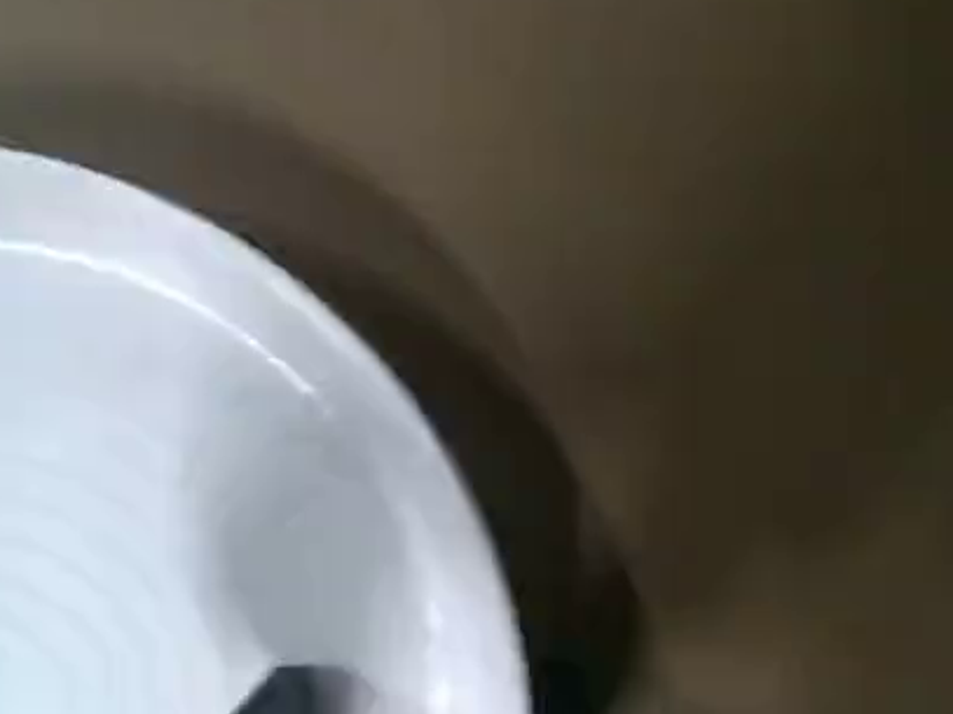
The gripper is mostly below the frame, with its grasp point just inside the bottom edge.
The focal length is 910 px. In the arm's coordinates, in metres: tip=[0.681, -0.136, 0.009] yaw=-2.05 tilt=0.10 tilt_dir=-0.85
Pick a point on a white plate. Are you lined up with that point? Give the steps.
White plate: pixel (64, 469)
Where the gripper would land: (426, 698)
Offset right in the picture ≈ -0.059 m
Offset up in the picture ≈ 0.040 m
Picture right, in the arm's axes = (cos(yaw), sin(yaw)) = (cos(-2.05), sin(-2.05)) = (-0.461, -0.887)
Picture up, in the arm's axes = (-sin(yaw), cos(yaw)) = (0.887, -0.461)
Move = offset right × picture right + offset up × picture up = -0.059 × (-0.461, -0.887) + 0.040 × (0.887, -0.461) = (0.063, 0.034) m
Goal = tip + move = (0.681, -0.136) + (0.063, 0.034) = (0.744, -0.102) m
Distance to move = √(0.063² + 0.034²) = 0.072 m
Lined up (within 0.02 m)? 0.072 ≥ 0.02, so no
